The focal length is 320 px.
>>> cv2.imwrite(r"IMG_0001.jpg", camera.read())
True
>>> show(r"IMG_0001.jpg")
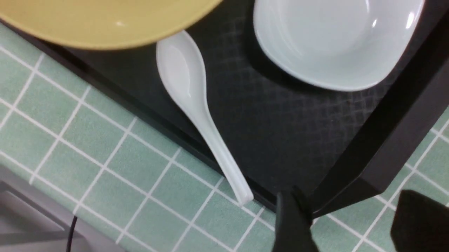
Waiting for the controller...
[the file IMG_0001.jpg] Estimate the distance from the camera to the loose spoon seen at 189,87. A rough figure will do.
The distance between the camera and the loose spoon seen at 189,87 comes out to 0.27 meters.
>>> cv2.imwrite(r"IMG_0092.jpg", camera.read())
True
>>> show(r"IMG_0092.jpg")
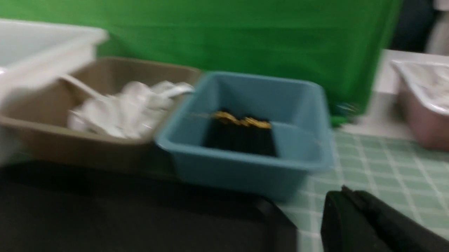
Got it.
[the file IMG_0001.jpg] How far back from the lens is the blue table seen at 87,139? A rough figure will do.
The blue table seen at 87,139 lies at roughly 0.29 meters from the camera.
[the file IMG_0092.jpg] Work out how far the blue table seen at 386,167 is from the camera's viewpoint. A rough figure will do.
Measured from the camera, the blue table seen at 386,167 is 0.53 meters away.
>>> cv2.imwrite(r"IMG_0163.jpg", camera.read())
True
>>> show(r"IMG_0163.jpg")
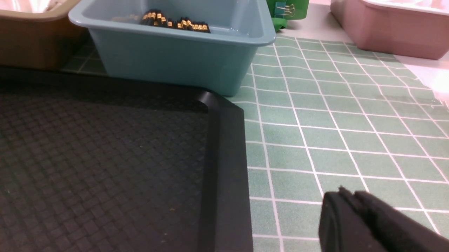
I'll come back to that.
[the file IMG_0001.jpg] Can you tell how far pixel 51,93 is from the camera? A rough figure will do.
By my estimate, pixel 51,93 is 0.29 meters from the camera.
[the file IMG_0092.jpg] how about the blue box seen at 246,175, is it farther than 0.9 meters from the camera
no
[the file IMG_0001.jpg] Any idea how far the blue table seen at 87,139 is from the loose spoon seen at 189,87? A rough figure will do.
In the real scene, the blue table seen at 87,139 and the loose spoon seen at 189,87 are separated by 0.11 meters, point to point.
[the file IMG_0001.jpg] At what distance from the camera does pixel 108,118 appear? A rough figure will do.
Looking through the camera, pixel 108,118 is about 0.29 meters away.
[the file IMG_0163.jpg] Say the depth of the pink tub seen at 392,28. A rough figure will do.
The depth of the pink tub seen at 392,28 is 0.56 meters.
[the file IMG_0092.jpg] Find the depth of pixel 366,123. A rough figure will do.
By my estimate, pixel 366,123 is 0.67 meters from the camera.
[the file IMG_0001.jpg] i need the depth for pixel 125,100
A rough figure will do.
Along the camera's viewing axis, pixel 125,100 is 0.28 meters out.
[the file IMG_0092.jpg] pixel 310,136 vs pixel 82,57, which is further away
Of pixel 310,136 and pixel 82,57, the one farther from the camera is pixel 82,57.
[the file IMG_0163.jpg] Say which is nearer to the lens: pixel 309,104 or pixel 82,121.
Weighing pixel 309,104 against pixel 82,121 for camera distance, the nearer is pixel 82,121.
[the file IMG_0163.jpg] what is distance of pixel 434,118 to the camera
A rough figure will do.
Pixel 434,118 sits 0.43 meters from the camera.
